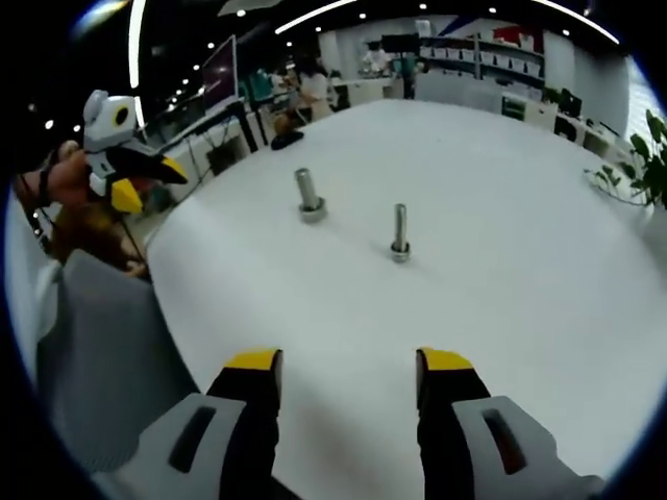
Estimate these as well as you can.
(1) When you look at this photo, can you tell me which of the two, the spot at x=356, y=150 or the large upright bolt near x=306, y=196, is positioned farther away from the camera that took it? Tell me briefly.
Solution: The spot at x=356, y=150, by depth.
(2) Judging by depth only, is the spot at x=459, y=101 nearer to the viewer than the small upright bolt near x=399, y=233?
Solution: no
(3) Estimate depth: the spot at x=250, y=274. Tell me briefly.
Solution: Roughly 9.4 inches from the viewpoint.
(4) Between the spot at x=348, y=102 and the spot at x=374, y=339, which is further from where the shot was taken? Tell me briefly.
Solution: Probably the spot at x=348, y=102.
